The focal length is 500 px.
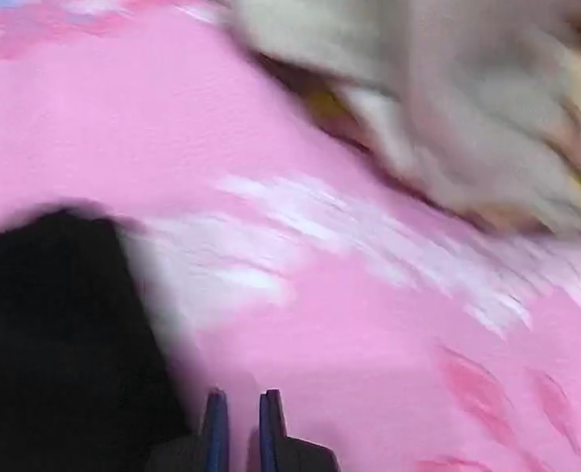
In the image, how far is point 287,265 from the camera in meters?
0.162

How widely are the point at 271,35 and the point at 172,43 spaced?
0.197ft

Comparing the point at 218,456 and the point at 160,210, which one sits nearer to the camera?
the point at 218,456

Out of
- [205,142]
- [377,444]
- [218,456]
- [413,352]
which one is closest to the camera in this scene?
[218,456]

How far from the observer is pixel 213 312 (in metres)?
0.147

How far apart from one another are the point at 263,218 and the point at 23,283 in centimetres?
8.5

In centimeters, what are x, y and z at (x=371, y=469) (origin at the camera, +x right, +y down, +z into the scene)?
(2.2, 5.9, 11.6)

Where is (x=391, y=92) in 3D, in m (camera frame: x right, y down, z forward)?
(0.054, -0.076, 0.250)

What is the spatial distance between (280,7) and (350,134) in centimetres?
8.2

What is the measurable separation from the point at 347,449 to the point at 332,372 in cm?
2.3

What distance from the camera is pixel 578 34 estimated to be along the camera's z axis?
0.797 feet

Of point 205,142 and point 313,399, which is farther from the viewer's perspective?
point 205,142

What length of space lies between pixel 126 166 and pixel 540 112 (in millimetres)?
195

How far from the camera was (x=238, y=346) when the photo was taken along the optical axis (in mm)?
139

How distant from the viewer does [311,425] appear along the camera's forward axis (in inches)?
4.87

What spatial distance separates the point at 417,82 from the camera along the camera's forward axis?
8.96 inches

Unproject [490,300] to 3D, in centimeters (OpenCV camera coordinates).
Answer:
(8.5, 2.6, 19.8)

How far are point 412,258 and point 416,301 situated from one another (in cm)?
2.2

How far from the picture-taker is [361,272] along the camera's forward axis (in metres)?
0.163

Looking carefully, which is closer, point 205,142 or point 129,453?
point 129,453

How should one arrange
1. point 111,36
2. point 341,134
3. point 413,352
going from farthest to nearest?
point 111,36
point 341,134
point 413,352

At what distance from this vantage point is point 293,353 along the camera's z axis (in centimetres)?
13.9

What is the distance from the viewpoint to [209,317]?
5.72 inches
